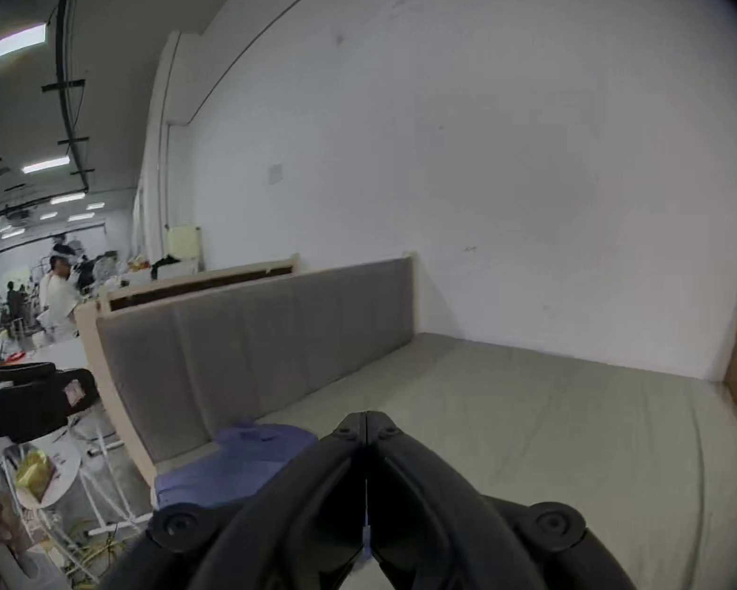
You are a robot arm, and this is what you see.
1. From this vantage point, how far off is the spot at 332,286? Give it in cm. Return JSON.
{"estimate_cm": 79.5}
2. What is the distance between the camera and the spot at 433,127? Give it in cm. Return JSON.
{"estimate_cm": 101.1}
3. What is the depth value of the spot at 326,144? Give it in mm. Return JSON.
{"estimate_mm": 1395}
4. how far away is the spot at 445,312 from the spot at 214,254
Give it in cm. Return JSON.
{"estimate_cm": 266.6}
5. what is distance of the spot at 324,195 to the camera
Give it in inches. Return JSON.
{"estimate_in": 58.5}
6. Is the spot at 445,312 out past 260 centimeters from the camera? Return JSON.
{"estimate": false}
